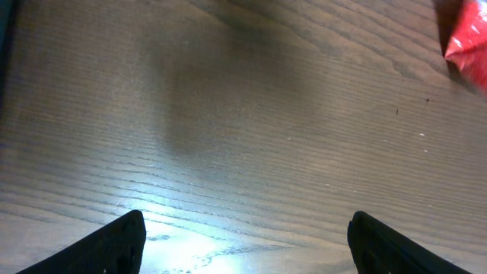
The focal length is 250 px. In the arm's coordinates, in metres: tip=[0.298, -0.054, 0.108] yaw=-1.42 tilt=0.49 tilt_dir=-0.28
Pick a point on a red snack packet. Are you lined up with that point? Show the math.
Red snack packet: at (466, 53)
Spot straight below the gripper: (213, 174)
Error right in the picture ~ 0.263 m
Error up in the picture ~ 0.123 m
Picture right, in the arm's axes = (cos(yaw), sin(yaw)) = (cos(-1.42), sin(-1.42)) = (0.150, -0.989)
Picture up, in the arm's axes = (-sin(yaw), cos(yaw)) = (0.989, 0.150)
Move = error right * picture right + error up * picture up = 0.263 * (0.150, -0.989) + 0.123 * (0.989, 0.150) = (0.161, -0.242) m
Goal = tip + move = (0.298, -0.054) + (0.161, -0.242) = (0.459, -0.296) m
Distance to move = sqrt(0.161**2 + (-0.242)**2) = 0.291 m
Lined up (within 0.02 m)? 0.291 >= 0.02, so no
